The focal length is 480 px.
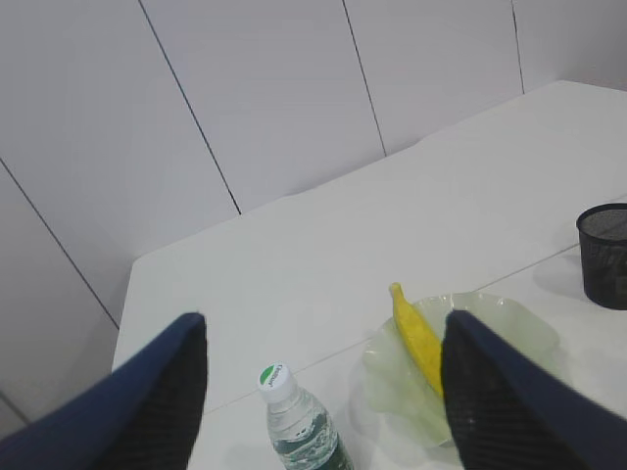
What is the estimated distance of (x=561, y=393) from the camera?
0.081 m

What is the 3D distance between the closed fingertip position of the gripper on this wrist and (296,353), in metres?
0.604

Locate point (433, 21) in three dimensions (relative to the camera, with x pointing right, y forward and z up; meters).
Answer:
(0.269, 1.097, 0.450)

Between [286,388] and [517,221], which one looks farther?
[517,221]

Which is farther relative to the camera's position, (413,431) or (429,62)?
(429,62)

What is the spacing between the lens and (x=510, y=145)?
3.386 feet

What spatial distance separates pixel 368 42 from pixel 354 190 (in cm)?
33.0

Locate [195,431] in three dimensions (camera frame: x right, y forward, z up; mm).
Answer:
(-27, 111, -48)

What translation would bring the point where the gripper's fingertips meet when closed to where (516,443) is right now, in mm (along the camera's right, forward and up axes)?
(30, -43, -4)

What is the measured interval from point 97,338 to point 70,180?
42.9 cm

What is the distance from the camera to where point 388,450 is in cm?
52.3

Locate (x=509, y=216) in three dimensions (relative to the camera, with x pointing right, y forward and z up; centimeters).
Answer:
(33.0, 81.8, 0.5)

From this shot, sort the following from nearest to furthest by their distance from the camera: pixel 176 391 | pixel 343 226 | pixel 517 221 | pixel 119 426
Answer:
pixel 119 426, pixel 176 391, pixel 517 221, pixel 343 226

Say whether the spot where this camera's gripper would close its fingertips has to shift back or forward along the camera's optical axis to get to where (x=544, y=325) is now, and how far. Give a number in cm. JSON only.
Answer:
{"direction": "forward", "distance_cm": 40.8}

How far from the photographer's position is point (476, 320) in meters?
0.111

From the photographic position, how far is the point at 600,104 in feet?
3.485

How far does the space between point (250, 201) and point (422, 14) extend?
581 mm

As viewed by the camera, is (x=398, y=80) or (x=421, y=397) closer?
(x=421, y=397)

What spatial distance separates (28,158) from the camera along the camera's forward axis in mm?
1004

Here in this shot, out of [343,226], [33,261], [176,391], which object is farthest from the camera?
[33,261]

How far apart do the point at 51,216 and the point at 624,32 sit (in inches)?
57.41

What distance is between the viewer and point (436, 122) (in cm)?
121.3

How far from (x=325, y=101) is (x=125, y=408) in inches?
42.53

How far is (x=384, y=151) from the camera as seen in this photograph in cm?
120.9

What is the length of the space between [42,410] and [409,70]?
4.198ft

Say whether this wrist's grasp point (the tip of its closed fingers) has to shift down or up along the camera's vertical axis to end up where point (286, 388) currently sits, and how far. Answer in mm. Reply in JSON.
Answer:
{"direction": "down", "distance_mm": 114}

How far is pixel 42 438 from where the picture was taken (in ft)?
0.229
